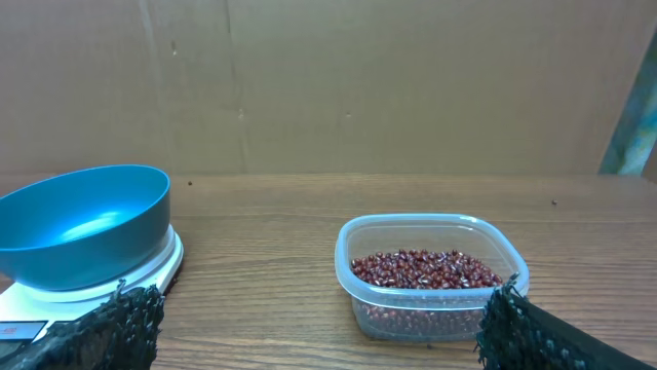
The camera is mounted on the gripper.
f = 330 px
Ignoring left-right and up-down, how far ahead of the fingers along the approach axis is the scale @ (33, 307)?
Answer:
about 15.9 cm
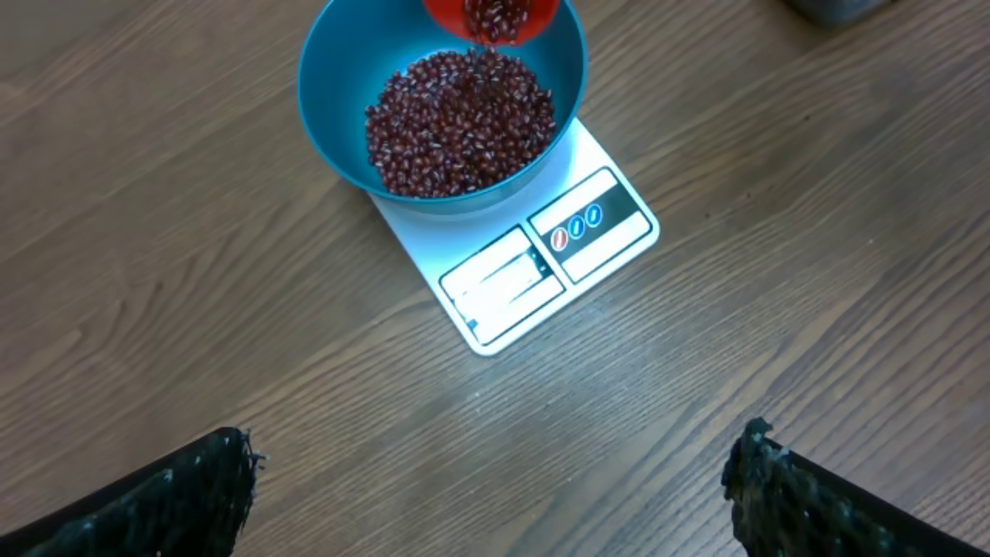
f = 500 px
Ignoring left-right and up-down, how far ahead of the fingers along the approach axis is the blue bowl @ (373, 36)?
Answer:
about 30.1 cm
